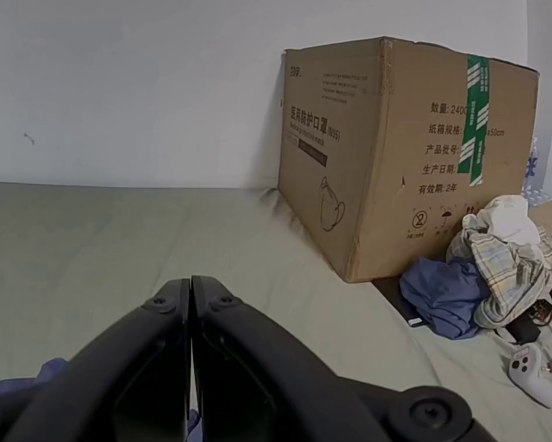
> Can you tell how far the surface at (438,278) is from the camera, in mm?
637
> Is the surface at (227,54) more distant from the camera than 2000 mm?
no
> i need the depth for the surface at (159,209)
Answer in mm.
945
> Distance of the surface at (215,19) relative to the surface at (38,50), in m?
0.640
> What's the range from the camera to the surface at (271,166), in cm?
122.8
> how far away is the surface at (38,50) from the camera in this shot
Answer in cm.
81.0
